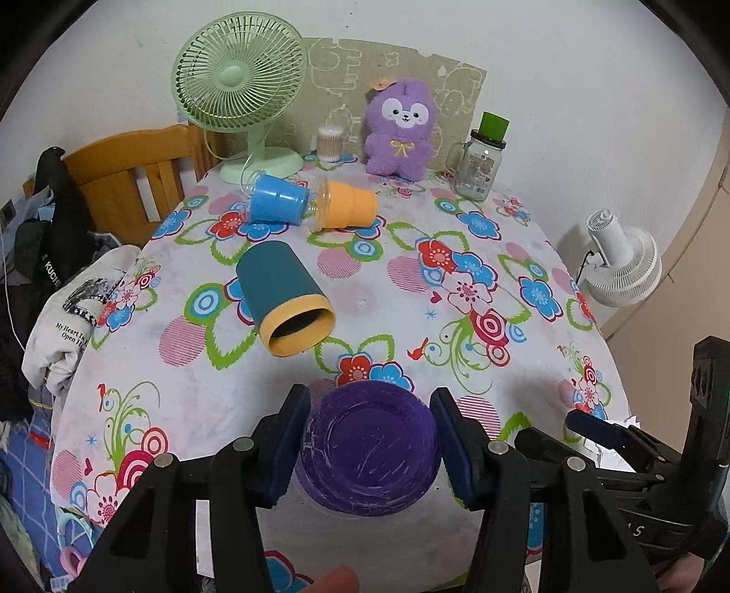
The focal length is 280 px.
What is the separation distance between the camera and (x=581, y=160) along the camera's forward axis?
51.1 cm

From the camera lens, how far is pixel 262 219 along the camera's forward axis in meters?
0.350

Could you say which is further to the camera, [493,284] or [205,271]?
[493,284]

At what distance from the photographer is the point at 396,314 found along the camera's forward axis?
294 millimetres

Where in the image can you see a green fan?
(240, 86)

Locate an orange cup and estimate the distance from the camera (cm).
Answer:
(348, 205), 33.2 cm

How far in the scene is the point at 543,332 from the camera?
309 mm

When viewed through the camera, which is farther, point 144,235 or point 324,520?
point 144,235

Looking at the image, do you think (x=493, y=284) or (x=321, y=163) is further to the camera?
(x=321, y=163)

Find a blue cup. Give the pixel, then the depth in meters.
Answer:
[276,198], 0.326 meters

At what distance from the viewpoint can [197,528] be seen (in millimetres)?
138

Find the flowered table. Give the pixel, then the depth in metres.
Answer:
[456, 329], 0.292 metres

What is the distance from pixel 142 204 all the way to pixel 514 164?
1.030 metres

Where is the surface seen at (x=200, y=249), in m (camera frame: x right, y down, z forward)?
(-0.222, -0.092, 0.318)

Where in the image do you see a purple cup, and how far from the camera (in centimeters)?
(371, 451), 9.6 centimeters

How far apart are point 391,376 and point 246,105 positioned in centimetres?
42.5

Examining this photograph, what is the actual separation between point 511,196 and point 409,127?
31.8cm

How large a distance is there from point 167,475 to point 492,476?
9.6 centimetres

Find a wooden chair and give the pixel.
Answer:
(129, 179)

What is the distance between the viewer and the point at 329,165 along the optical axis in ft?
1.700

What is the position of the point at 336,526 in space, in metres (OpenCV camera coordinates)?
(-0.022, 0.152, 0.164)

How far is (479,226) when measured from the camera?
0.444 metres

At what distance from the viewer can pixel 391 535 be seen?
16.3cm
